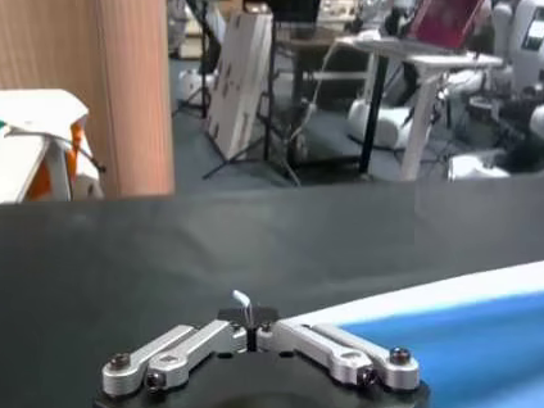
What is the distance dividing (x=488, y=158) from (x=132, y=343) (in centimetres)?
227.4

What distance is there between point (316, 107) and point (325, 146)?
0.975 m

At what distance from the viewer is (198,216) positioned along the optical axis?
0.480 metres

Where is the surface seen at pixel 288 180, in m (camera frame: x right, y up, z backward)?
(0.086, 0.136, -2.470)

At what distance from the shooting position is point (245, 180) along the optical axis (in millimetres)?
2432

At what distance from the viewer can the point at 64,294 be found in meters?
0.350

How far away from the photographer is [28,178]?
0.597 meters

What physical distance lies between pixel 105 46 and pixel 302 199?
138.3 centimetres

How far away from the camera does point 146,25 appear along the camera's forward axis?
4.146 feet

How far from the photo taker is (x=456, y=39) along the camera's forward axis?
66.23 inches

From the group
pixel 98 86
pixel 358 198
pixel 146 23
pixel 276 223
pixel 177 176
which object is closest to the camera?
pixel 276 223

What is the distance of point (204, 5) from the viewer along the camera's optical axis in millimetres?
3071

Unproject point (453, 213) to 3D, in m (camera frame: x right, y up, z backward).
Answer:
(0.218, -0.012, -0.531)

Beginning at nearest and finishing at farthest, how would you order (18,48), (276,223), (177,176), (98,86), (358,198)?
(276,223), (358,198), (18,48), (98,86), (177,176)

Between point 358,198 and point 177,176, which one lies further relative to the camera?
point 177,176

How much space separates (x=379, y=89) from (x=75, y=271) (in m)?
2.258

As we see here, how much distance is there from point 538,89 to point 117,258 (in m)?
1.564

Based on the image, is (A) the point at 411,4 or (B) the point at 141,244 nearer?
(B) the point at 141,244

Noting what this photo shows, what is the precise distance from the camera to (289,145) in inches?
93.91

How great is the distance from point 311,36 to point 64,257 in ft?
6.953

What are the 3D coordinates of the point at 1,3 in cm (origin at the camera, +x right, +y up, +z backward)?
(-89.2, 66.4, -131.3)

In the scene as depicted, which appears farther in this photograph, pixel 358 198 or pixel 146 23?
pixel 146 23

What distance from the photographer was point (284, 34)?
7.635ft
